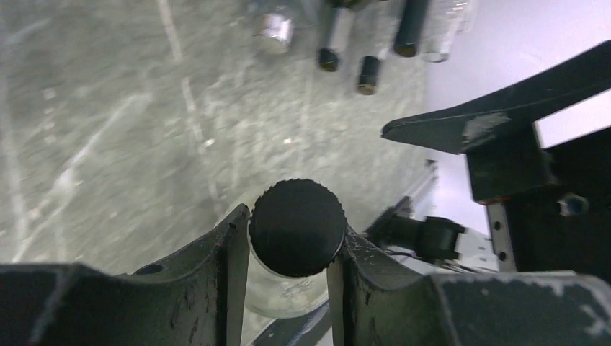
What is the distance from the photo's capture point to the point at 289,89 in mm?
383

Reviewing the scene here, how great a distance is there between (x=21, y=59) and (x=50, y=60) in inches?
0.58

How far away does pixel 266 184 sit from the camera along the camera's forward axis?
37.5 cm

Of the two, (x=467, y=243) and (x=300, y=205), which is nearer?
(x=300, y=205)

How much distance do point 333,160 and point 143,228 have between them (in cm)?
28.7

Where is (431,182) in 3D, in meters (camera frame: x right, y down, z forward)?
(0.349, 0.021, 0.850)

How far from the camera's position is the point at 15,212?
20.2 centimetres

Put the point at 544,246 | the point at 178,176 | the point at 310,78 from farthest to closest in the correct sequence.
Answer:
the point at 310,78 > the point at 178,176 > the point at 544,246

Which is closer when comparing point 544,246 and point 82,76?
point 544,246

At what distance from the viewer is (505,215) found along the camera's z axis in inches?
7.97

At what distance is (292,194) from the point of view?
0.088 meters

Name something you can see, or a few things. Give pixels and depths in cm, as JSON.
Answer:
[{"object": "black cap", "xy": [296, 227], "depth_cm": 8.5}]

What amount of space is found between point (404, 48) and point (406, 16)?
0.098ft

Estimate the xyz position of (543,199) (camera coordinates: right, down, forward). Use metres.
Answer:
(0.148, 0.015, 0.190)

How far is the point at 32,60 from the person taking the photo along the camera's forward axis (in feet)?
0.650

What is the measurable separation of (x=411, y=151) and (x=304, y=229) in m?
0.678

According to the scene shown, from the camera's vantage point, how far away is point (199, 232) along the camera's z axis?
0.313 meters

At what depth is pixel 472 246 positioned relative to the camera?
52.8cm
